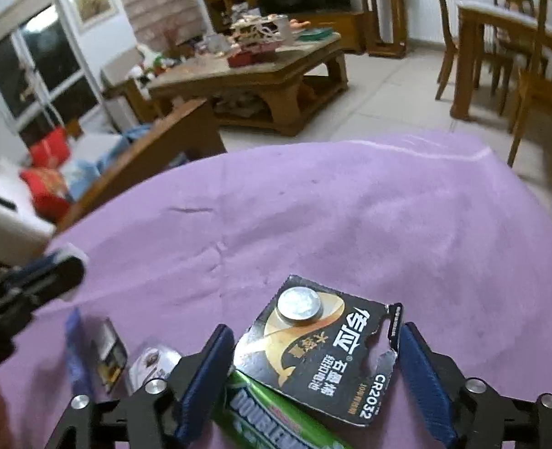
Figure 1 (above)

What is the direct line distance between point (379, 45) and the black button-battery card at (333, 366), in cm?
324.6
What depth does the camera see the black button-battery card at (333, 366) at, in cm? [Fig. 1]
10.1
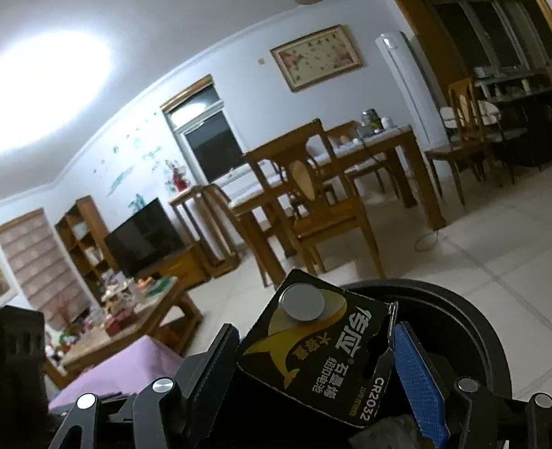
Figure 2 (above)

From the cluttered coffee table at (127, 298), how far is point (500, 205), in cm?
314.1
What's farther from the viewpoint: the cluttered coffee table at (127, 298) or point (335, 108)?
point (335, 108)
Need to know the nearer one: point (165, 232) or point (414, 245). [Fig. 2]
point (414, 245)
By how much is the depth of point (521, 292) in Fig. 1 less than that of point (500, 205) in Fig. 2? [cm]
155.9
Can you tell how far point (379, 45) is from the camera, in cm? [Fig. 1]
244.1
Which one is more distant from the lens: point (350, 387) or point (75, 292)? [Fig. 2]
point (75, 292)
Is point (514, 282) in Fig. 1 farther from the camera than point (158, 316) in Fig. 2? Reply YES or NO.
NO.
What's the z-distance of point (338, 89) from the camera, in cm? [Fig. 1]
187.2
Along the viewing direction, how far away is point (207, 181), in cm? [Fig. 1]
22.0
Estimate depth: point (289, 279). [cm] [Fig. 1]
13.5
